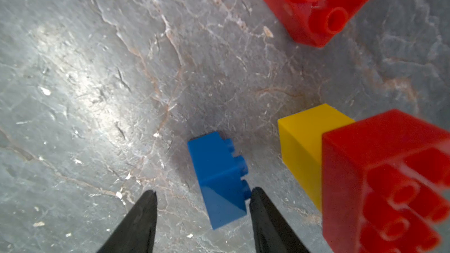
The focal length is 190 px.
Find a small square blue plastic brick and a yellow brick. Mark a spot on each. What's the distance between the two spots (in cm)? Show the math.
Small square blue plastic brick: at (220, 169), depth ~ 9.0 cm
Yellow brick: at (302, 128), depth ~ 10.3 cm
Gap in the image plane ~ 4.9 cm
Depth gap = 10.3 - 9.0 = 1.3 cm
Distance = sqrt(gap in the image plane**2 + depth gap**2) = sqrt(4.9**2 + 1.3**2) = 5.1 cm
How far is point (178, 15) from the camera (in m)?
0.086
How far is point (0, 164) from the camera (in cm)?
10.1
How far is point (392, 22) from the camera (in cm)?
10.2
